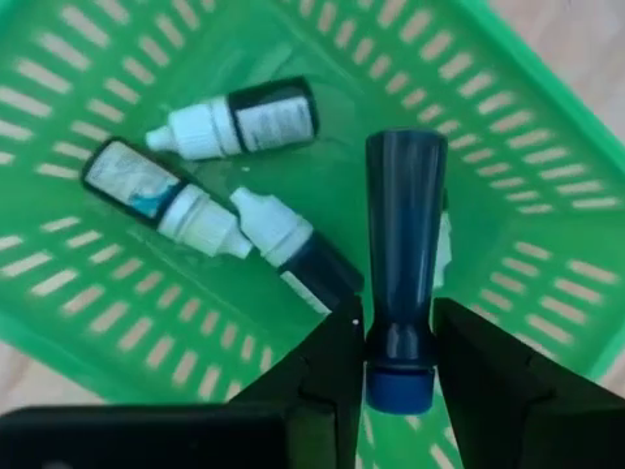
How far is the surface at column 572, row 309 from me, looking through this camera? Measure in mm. 114 mm
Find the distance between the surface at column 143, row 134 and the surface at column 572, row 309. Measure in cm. 13.9 cm
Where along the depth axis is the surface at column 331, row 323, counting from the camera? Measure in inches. 3.4 in
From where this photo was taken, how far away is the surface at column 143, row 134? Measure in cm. 13.6 cm
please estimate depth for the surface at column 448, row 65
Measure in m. 0.107 m
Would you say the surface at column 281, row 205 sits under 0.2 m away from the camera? yes
